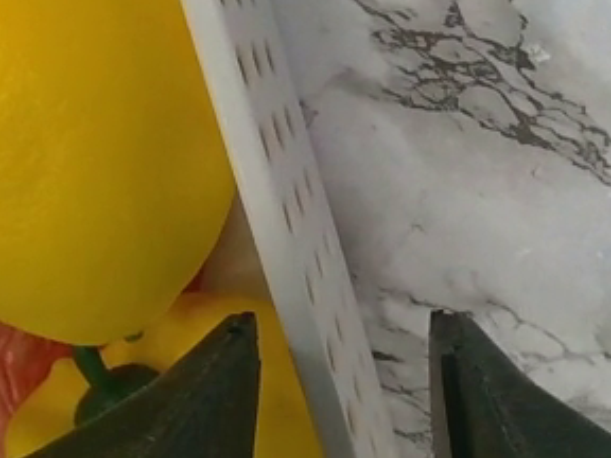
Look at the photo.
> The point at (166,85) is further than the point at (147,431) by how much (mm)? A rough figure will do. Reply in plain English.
Depth difference is 36mm.
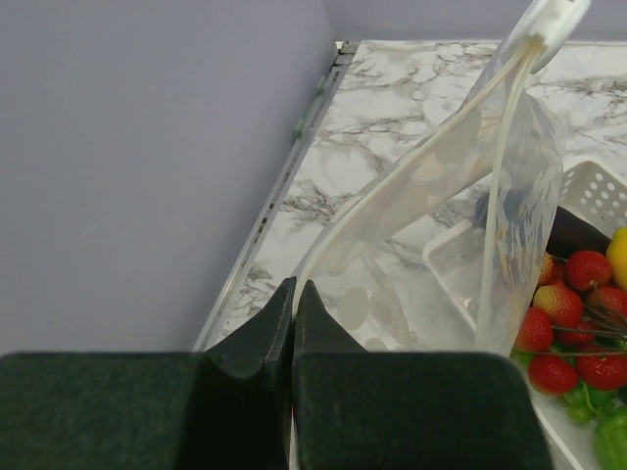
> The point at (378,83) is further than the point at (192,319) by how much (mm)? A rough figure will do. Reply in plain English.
Depth difference is 85mm.
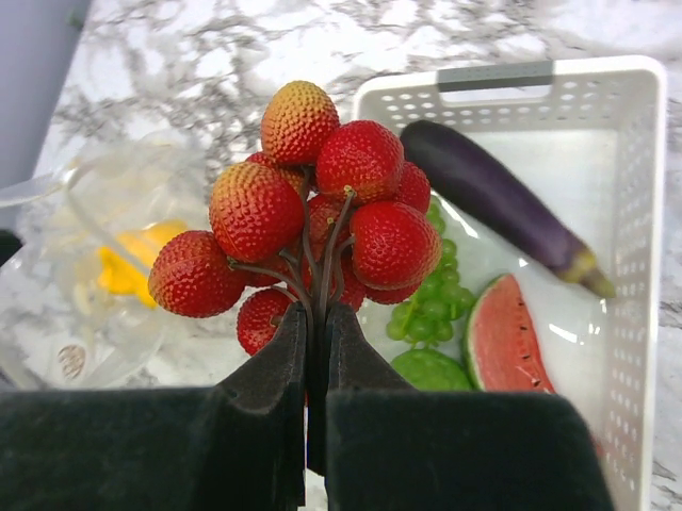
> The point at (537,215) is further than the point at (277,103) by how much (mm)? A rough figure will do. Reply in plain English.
Depth difference is 126mm.
